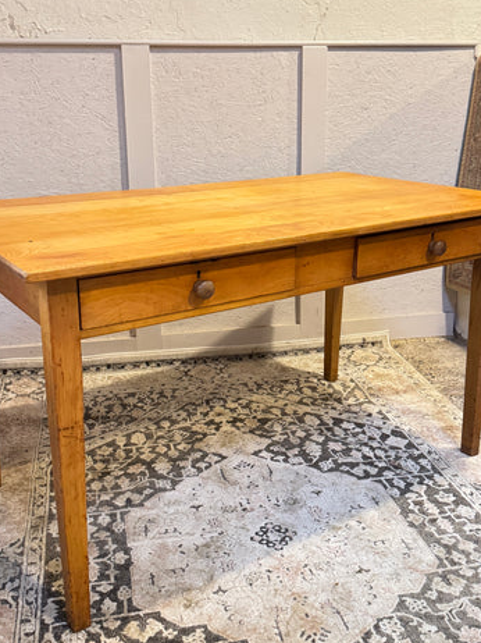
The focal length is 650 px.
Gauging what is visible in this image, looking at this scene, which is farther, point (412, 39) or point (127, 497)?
point (412, 39)

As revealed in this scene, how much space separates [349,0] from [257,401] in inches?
64.8

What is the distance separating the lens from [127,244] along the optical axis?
4.26ft

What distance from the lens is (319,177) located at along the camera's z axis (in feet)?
7.69

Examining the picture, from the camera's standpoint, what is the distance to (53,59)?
2.38 m

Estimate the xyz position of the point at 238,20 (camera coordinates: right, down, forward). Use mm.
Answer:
(-8, -1188, 2485)

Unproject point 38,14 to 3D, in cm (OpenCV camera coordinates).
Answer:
(-75, -113, 232)

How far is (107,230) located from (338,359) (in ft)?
4.65

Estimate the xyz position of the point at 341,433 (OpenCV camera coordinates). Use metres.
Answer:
(0.33, 0.37, 2.19)

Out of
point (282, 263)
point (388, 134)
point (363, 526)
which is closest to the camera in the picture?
point (282, 263)

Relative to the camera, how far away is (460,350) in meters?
2.92

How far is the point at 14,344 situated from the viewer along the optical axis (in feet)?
8.91

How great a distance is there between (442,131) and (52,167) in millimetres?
1678

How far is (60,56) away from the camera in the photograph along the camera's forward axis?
239 centimetres

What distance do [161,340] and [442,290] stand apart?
1.33 m

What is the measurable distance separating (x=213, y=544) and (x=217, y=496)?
21cm

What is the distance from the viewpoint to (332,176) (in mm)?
2385

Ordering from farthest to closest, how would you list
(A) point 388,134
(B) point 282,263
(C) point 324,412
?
1. (A) point 388,134
2. (C) point 324,412
3. (B) point 282,263

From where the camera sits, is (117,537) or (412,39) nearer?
(117,537)

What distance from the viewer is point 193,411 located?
236 cm

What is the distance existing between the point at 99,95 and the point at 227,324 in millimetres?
1088

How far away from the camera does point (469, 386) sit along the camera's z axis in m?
2.03
